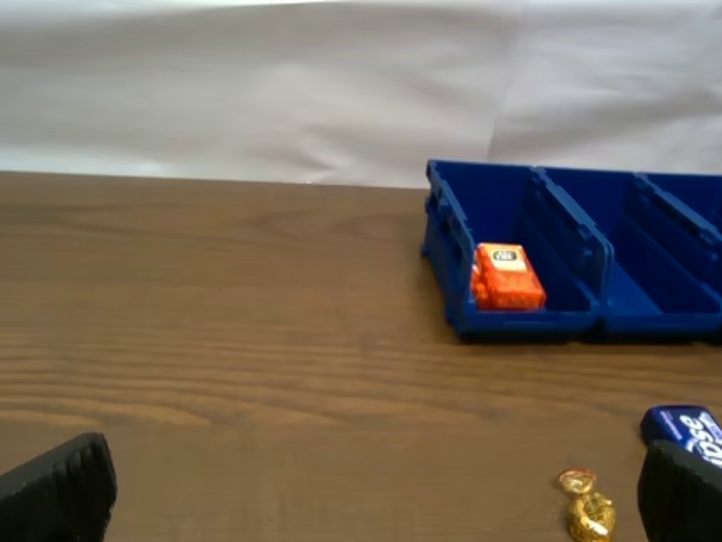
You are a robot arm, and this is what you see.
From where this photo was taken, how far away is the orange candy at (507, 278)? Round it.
39 centimeters
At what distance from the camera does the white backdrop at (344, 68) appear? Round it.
55 centimeters
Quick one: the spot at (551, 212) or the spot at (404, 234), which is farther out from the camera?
the spot at (404, 234)
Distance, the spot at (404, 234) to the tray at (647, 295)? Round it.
22 centimeters
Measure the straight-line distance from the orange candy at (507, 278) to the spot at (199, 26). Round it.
38 centimeters
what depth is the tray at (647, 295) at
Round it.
46 centimeters
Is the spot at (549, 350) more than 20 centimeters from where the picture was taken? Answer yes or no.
yes
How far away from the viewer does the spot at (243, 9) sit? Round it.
52 centimeters
